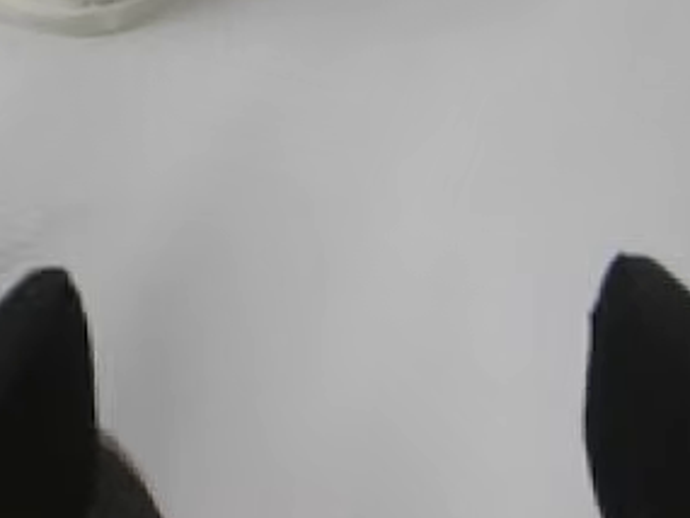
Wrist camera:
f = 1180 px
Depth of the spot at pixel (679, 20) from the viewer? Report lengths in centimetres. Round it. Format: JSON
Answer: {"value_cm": 41}
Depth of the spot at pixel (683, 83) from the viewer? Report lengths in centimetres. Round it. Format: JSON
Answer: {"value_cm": 40}
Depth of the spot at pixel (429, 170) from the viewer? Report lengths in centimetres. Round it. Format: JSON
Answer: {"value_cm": 39}
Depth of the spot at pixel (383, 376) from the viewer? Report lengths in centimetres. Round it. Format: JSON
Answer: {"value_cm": 35}
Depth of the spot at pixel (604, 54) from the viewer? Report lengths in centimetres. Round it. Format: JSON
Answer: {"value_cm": 41}
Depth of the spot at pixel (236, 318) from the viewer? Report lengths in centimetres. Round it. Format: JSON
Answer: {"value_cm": 36}
